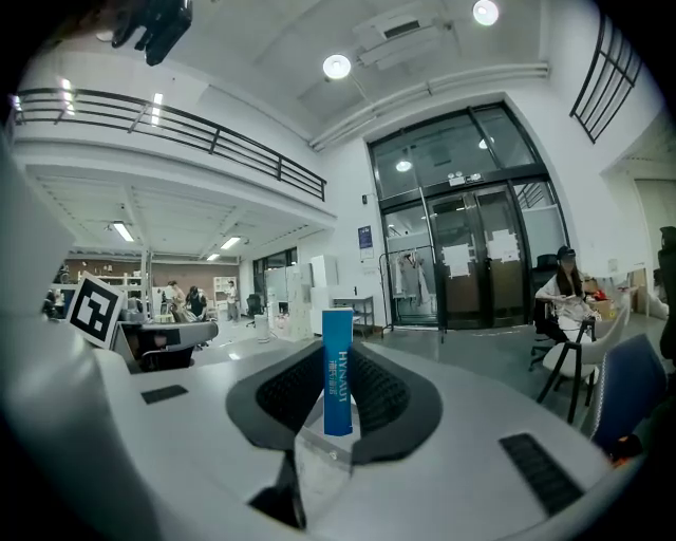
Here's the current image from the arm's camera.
If I'm looking through this camera, how far away is the point at [386, 246]?
3.06 metres.
What distance separates the point at [271, 146] from the camera?
2.59 metres.
Estimate the camera's range to the point at [433, 303].
2.56 metres.
Can you estimate how far the point at [433, 303] is from the point at [437, 316]?
0.24 metres.
From the camera's point of view, is the point at [316, 290] more than 2 metres away? Reply YES or NO.
YES.
Give the depth of the point at [204, 227] relative to the camera.
3.05 metres.
